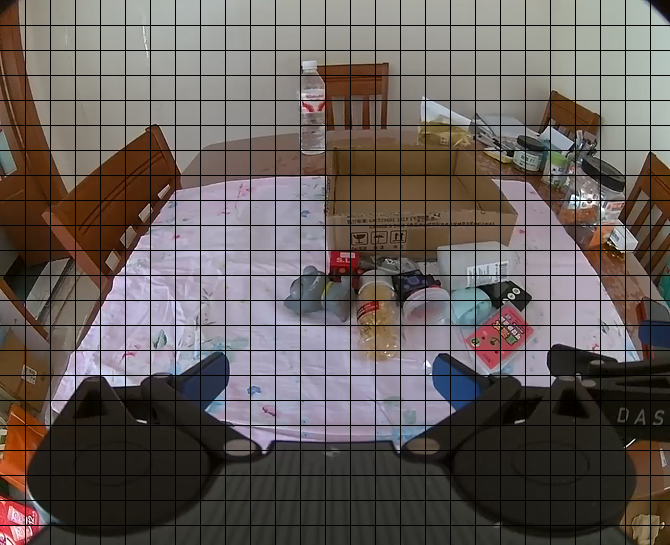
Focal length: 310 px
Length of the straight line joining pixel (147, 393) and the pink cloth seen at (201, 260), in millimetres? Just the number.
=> 377
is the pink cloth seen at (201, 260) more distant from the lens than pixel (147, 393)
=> Yes
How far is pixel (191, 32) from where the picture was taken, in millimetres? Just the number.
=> 978
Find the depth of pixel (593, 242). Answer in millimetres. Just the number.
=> 396
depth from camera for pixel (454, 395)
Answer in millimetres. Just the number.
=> 112
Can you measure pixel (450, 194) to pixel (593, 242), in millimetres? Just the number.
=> 281
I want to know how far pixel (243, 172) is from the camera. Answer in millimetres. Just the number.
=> 632
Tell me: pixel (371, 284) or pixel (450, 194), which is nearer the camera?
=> pixel (371, 284)
